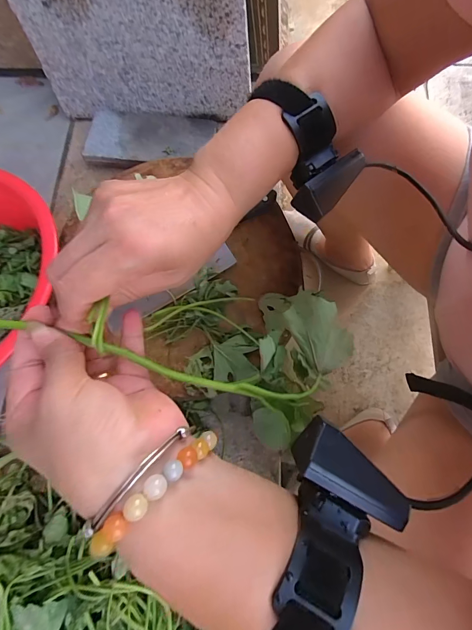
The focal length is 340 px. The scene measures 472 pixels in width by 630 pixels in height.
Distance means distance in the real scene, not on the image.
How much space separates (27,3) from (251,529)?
66.4 cm

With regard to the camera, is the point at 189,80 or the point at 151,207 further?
the point at 189,80

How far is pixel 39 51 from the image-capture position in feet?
1.713

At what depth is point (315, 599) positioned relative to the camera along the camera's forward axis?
0.550 feet

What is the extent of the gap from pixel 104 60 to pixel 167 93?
9.5 cm

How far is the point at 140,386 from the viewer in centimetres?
24.5

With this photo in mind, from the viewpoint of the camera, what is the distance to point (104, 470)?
7.20 inches

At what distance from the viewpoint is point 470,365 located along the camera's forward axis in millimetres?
286

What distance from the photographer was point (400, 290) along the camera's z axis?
651 mm

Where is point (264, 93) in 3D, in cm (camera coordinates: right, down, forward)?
(2.4, -16.6, 23.1)

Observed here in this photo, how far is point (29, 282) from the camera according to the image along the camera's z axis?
487 millimetres

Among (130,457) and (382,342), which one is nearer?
(130,457)

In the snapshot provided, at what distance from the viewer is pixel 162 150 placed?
54.6 cm

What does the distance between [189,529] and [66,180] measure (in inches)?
22.88

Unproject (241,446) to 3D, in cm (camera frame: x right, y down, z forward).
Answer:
(2.0, 15.9, 48.2)

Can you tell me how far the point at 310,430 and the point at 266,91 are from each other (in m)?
0.236

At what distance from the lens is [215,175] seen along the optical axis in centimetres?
22.6

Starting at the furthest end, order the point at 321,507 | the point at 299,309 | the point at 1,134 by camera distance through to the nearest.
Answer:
the point at 1,134 → the point at 299,309 → the point at 321,507

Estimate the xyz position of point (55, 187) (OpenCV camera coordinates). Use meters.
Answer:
(-0.281, -0.221, 0.600)

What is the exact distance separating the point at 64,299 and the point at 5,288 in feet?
1.129

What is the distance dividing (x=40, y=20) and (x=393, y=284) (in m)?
0.714

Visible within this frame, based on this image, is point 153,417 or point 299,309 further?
point 299,309

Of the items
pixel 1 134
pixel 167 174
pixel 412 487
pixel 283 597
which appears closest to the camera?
pixel 283 597
